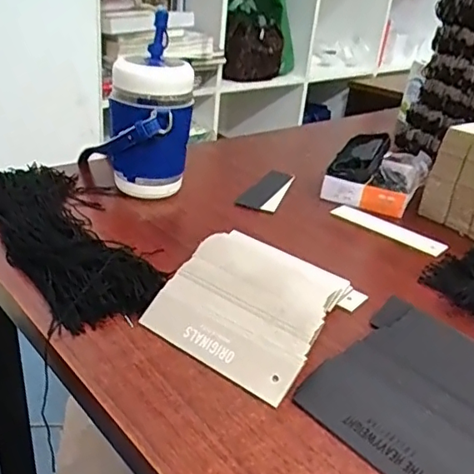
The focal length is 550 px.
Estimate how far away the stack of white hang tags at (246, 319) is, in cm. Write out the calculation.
Edge pixels: (177, 268), (310, 351)
Actual size ≈ 12.3 cm
Apparent size = √((310 − 177)² + (351 − 268)²) = 157 px
Distance from the camera = focal length × actual size / apparent size = 550 × 12.3 / 157 = 43.1 cm
